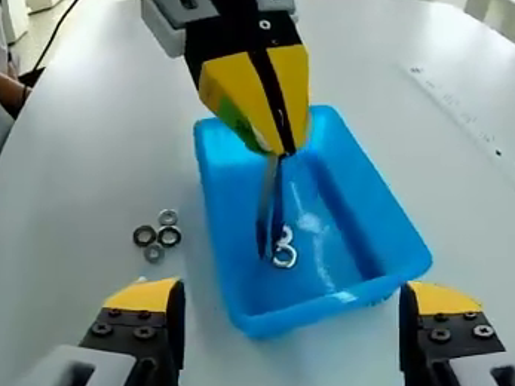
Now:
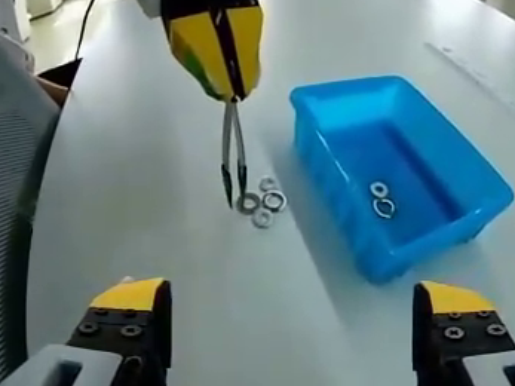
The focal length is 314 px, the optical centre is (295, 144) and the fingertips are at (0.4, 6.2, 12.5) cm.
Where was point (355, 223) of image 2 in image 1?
[228, 275]
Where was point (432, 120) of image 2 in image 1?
[355, 159]
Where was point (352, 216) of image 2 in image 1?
[227, 266]
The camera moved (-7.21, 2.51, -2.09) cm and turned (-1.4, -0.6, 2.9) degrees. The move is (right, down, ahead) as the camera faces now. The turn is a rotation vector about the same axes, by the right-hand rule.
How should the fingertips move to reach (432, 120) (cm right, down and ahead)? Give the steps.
Same point in image 1: (355, 159)
Lens distortion: too large to triangulate
Estimated depth ≈ 26.2 cm
Right of the camera ≈ 12.2 cm
Down from the camera ≈ -2.1 cm
Offset = (right, down, depth) - fingertips = (12.2, -2.1, 26.2) - (0.4, 6.2, 12.5) = (11.8, -8.3, 13.7) cm
Would closing now pinch that exact spot? no
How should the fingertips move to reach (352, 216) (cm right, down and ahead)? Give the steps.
Same point in image 1: (227, 266)
Lens distortion: small
Corrected for the turn = (227, 266) rotated by (1.4, 0.6, -2.9) degrees = (237, 260)
Disparity in x = 237 - 352 = -115 px
Pixels from centre = 237 - 295 = -58 px
Depth = (focal length × move right - pixels from centre × move ahead) / disparity = (314 × (-7.21) - (-58) × (-2.09)) / (-115) = (-2263.94 - 121.22) / (-115) = -2385.16 / (-115) = 20.7 cm
Right of the camera ≈ 3.8 cm
Down from the camera ≈ 4.9 cm
Offset = (right, down, depth) - fingertips = (3.8, 4.9, 20.7) - (0.4, 6.2, 12.5) = (3.4, -1.3, 8.2) cm
Would closing now pinch that exact spot? no
